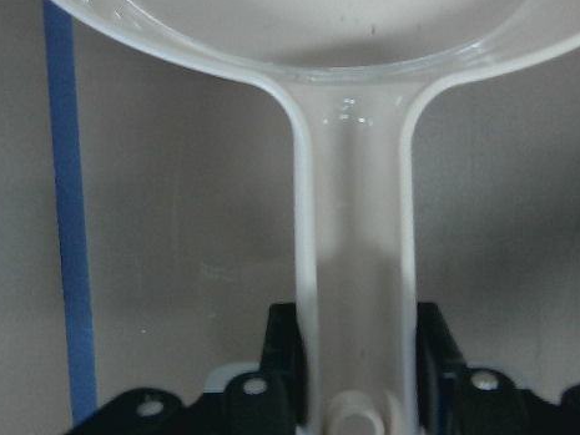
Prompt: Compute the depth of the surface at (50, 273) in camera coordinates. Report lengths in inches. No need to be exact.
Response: 9 in.

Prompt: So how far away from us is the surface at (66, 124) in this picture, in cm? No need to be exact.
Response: 22 cm.

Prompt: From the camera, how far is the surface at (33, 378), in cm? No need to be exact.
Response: 23 cm.

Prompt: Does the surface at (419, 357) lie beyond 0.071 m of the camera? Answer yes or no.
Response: Yes.

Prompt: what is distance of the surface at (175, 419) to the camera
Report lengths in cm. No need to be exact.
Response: 11 cm.

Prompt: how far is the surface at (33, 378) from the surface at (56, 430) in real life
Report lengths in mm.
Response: 23 mm.

